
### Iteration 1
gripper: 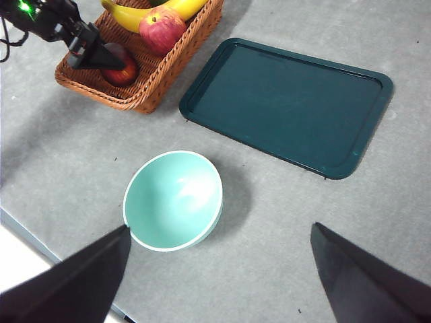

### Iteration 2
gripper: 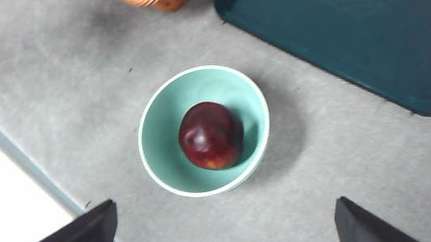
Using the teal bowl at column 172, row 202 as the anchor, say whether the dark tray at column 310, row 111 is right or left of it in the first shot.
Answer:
right
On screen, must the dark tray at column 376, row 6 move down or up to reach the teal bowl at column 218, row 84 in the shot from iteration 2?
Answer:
down
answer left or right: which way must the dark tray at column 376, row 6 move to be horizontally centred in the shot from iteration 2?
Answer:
left
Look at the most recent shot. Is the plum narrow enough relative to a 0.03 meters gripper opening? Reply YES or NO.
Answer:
NO
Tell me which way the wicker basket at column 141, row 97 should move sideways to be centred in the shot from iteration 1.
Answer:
right
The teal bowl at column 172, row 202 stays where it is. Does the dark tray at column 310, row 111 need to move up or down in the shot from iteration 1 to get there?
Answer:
down
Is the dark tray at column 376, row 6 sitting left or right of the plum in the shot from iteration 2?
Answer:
right
